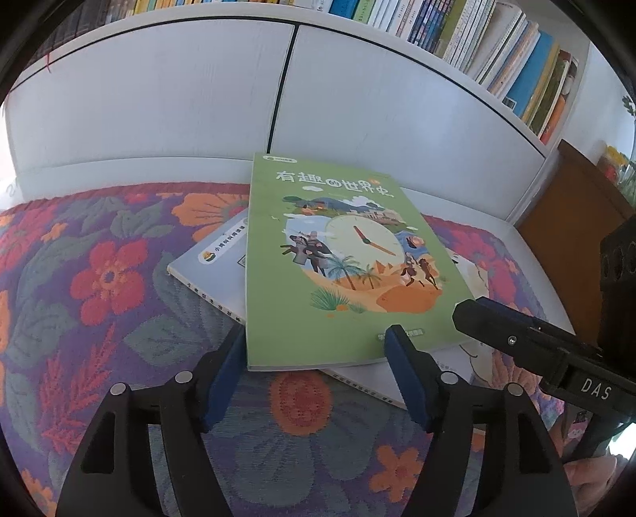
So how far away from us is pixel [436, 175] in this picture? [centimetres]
31.6 cm
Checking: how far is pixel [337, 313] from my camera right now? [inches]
5.0 in
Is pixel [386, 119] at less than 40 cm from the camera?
Yes
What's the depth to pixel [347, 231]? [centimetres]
17.8 cm
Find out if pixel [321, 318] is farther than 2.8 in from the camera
Yes
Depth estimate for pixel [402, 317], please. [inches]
5.3 in
